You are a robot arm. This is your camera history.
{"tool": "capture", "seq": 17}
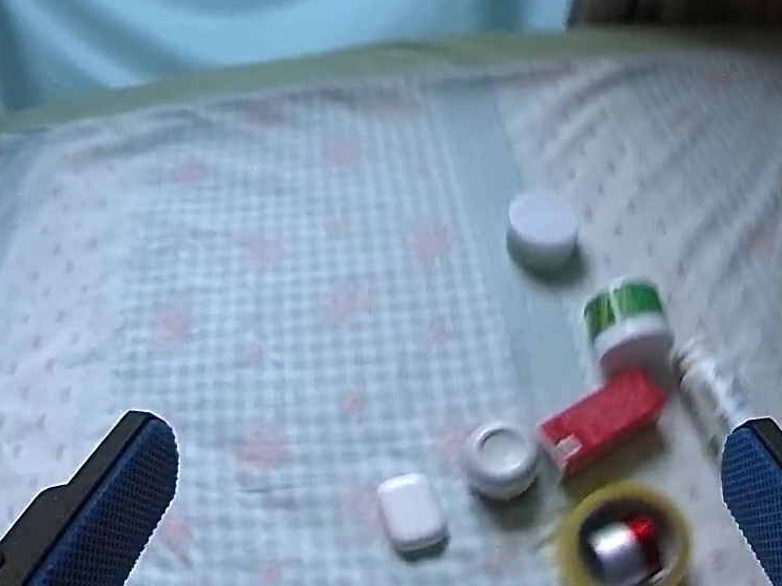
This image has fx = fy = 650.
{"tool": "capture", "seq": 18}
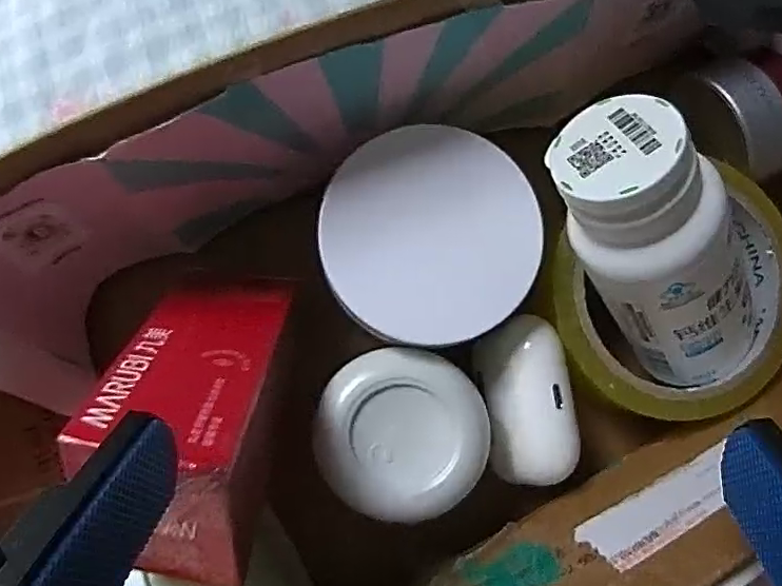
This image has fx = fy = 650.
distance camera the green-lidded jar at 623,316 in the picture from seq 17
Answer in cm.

Around 52.0 cm

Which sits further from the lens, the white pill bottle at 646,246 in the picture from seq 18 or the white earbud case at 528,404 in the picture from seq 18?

The white earbud case

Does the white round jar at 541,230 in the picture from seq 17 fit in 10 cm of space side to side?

Yes

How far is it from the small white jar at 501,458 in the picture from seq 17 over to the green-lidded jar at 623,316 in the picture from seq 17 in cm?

Around 15.7 cm

